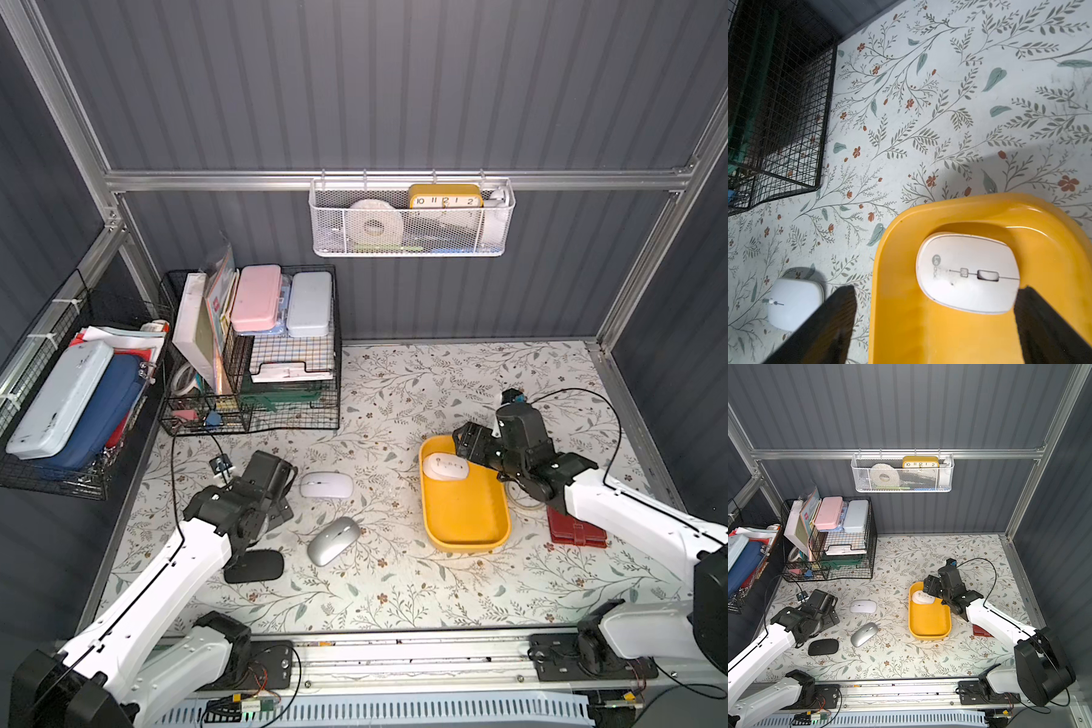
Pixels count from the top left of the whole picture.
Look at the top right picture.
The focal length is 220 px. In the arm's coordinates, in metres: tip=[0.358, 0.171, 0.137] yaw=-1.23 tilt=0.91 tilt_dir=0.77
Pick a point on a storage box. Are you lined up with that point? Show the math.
Storage box: pixel (1059, 248)
Going straight down, the gripper lands at: (998, 278)
Offset right in the picture ≈ 0.047 m
Offset up in the picture ≈ 0.023 m
Picture right, in the arm's axes = (cos(yaw), sin(yaw)) = (cos(-1.23), sin(-1.23)) = (0.334, -0.942)
Picture up, in the arm's axes = (-sin(yaw), cos(yaw)) = (0.942, 0.334)
Move = offset right * picture right + offset up * picture up = 0.047 * (0.334, -0.942) + 0.023 * (0.942, 0.334) = (0.037, -0.037) m
Goal = tip + move = (0.358, 0.171) + (0.037, -0.037) = (0.395, 0.134) m
Distance to move = sqrt(0.037^2 + (-0.037)^2) = 0.052 m
Lined up (within 0.02 m)? 0.052 >= 0.02, so no
